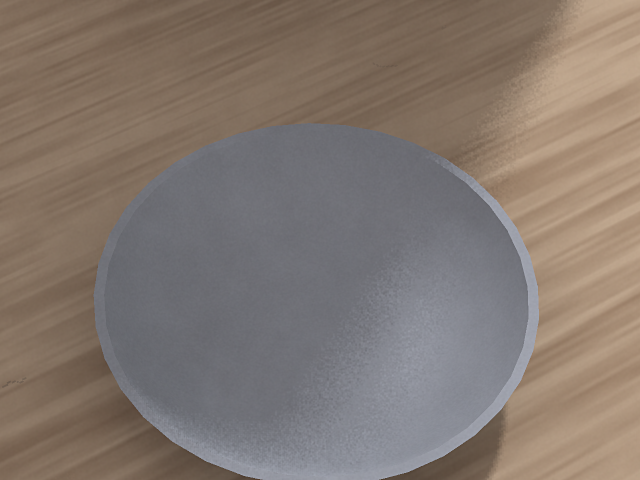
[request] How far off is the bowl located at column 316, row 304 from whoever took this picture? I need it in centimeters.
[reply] 52.3 centimeters
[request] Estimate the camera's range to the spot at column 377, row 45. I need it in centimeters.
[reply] 59.4 centimeters
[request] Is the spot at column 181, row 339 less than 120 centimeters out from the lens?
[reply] yes
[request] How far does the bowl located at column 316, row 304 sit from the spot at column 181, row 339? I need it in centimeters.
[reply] 4.2 centimeters
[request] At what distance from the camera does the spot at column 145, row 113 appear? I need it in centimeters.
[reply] 57.2 centimeters
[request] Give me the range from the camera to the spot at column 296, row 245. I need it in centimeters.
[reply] 53.6 centimeters
